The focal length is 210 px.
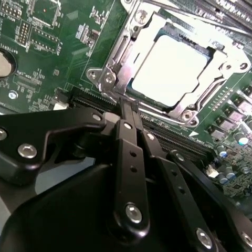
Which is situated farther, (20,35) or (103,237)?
(20,35)

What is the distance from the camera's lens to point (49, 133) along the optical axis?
0.082 meters

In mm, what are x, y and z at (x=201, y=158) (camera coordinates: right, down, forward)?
(70, 31, 202)

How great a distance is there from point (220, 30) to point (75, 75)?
0.342 ft

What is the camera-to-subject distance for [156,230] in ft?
0.234

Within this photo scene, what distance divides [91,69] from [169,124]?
0.081 meters

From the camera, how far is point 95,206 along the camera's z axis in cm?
6.8

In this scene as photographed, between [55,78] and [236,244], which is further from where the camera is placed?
[55,78]

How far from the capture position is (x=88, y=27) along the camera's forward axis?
137mm

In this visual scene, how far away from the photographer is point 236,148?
0.658ft

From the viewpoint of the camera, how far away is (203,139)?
0.638 feet

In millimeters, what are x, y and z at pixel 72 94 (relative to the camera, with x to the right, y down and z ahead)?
(-41, -24, 156)

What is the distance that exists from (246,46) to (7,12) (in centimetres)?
16.2

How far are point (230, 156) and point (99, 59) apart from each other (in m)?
0.152

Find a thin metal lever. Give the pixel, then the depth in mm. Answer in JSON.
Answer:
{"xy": [158, 115], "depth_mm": 174}

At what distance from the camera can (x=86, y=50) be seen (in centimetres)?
14.6

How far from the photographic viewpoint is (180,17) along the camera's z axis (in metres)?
0.133

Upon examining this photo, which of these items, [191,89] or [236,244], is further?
[191,89]

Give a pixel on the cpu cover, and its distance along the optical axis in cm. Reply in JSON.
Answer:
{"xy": [123, 52], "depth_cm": 14.1}
